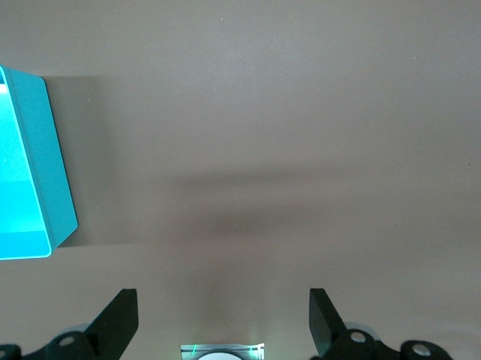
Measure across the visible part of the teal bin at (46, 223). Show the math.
Physical span ≈ 31.7 cm
Edges: (38, 76), (38, 256)
Span in pixels = 256 − 76 = 180 px
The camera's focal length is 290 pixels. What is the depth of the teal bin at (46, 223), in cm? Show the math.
Depth = focal length × physical span / span in pixels = 290 × 31.7 / 180 = 51.1 cm
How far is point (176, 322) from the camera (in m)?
0.667
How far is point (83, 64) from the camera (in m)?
0.516
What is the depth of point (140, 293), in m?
0.646
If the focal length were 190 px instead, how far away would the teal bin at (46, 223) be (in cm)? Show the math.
Depth = focal length × physical span / span in pixels = 190 × 31.7 / 180 = 33.5 cm
